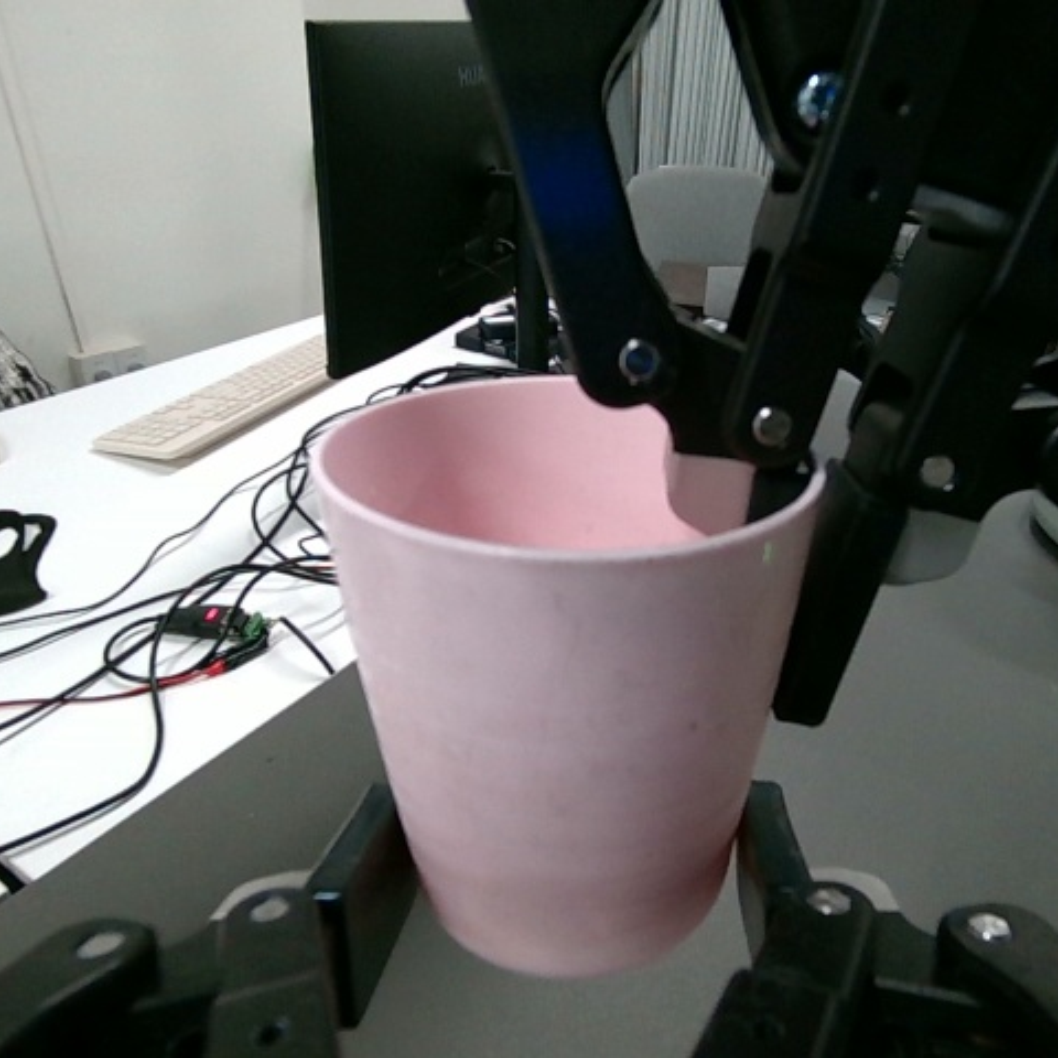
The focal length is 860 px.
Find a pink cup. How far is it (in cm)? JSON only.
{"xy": [571, 651], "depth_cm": 9.5}
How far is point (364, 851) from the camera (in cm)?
13.1
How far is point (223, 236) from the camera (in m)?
2.310
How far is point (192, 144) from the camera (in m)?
2.167
